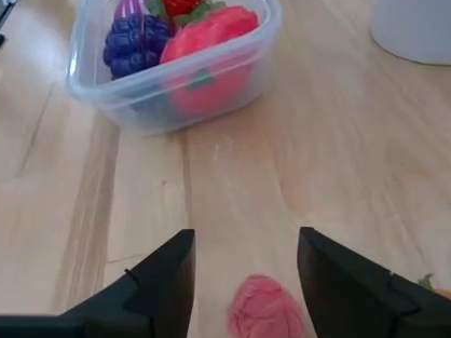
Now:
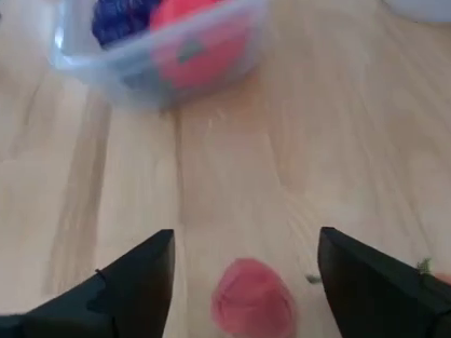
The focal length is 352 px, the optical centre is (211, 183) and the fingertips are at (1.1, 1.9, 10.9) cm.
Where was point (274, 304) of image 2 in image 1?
[287, 318]
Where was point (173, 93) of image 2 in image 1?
[181, 119]
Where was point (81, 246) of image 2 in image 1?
[90, 262]
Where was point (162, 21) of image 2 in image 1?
[174, 52]
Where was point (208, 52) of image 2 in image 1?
[217, 82]
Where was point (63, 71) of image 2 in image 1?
[78, 96]
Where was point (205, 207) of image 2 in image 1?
[214, 227]
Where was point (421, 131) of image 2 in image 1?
[414, 160]
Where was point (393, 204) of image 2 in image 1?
[391, 226]
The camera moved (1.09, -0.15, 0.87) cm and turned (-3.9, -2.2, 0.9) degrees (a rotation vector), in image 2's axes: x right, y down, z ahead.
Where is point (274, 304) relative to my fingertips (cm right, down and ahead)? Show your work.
Same point in image 1: (287, 318)
Lens distortion: small
Without the rotation = (287, 318) rotated by (3.9, 2.2, -0.9) degrees = (301, 291)
Shift in x = 301 - 274 = 27 px
Pixels from centre = 301 - 211 = 90 px
Depth = (focal length * move right - pixels from centre * move ahead) / shift = (352 * 1.09 - 90 * 0.87) / 27 = (383.68 - 78.3) / 27 = 305.38 / 27 = 11.3 cm
Right of the camera = (x - centre x) * depth / focal length = (274 - 211) * 11.3 / 352 = 2.0 cm
Down from the camera = (y - centre y) * depth / focal length = (304 - 183) * 11.3 / 352 = 3.9 cm
From the fingertips = (right, down, depth) - fingertips = (2.0, 3.9, 11.3) - (1.1, 1.9, 10.9) = (0.9, 2.0, 0.4) cm
Between the fingers? no
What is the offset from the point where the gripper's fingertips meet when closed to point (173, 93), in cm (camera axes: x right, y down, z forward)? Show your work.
Same point in image 1: (181, 119)
Lens distortion: small
Without the rotation = (181, 119) rotated by (3.9, 2.2, -0.9) degrees = (193, 94)
Shift in x = 193 - 173 = 20 px
Pixels from centre = 193 - 211 = -18 px
Depth = (focal length * move right - pixels from centre * move ahead) / shift = (352 * 1.09 - (-18) * 0.87) / 20 = (383.68 - (-15.66)) / 20 = 399.34 / 20 = 20.0 cm
Right of the camera = (x - centre x) * depth / focal length = (173 - 211) * 20.0 / 352 = -2.2 cm
Down from the camera = (y - centre y) * depth / focal length = (93 - 183) * 20.0 / 352 = -5.1 cm
From the fingertips = (right, down, depth) - fingertips = (-2.2, -5.1, 20.0) - (1.1, 1.9, 10.9) = (-3.3, -7.0, 9.1) cm
Between the fingers? no
